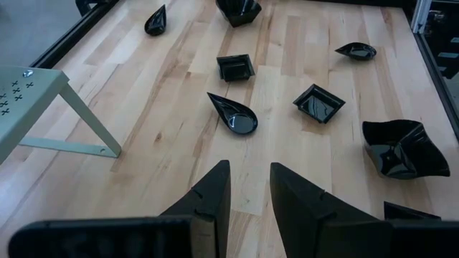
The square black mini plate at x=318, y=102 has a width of 0.059 m.
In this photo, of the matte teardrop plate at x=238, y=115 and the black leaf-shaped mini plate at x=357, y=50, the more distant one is the black leaf-shaped mini plate.
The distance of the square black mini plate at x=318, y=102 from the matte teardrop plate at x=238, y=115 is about 0.134 m.
